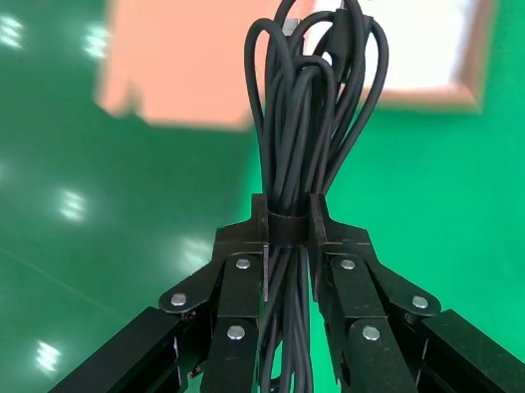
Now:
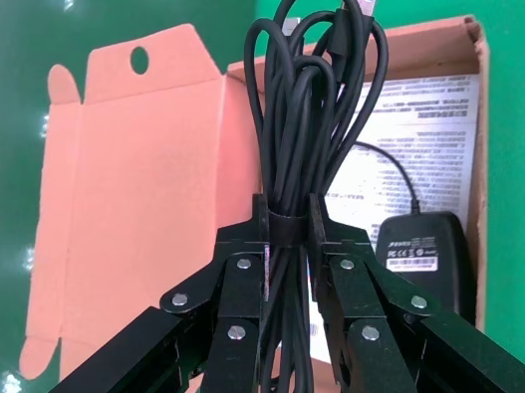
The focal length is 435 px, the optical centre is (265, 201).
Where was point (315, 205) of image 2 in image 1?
on the gripper
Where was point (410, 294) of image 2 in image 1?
on the gripper
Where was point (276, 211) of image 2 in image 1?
on the gripper
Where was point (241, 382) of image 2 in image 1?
on the gripper
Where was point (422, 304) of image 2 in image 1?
on the gripper
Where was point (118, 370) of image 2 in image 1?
on the gripper
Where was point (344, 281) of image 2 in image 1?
on the gripper
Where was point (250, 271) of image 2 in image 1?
on the gripper
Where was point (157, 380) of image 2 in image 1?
on the gripper
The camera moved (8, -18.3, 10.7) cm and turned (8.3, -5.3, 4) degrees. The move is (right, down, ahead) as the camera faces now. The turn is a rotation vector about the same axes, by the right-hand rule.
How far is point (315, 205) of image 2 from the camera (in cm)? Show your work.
In image 1: it moves with the camera, so can't triangulate
Depth by eye ≈ 15.5 cm
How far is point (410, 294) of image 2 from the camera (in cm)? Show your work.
In image 1: it moves with the camera, so can't triangulate
Depth by eye ≈ 11.2 cm
